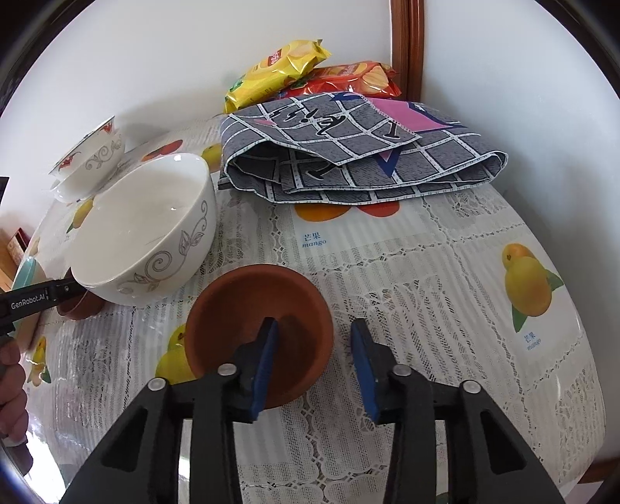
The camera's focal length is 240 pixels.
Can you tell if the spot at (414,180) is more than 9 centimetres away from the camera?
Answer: yes
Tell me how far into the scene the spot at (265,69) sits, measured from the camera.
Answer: around 27.0 centimetres
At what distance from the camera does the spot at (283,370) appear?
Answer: around 10.1 centimetres
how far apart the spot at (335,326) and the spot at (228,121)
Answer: around 21.5 centimetres
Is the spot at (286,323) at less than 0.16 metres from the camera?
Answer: yes
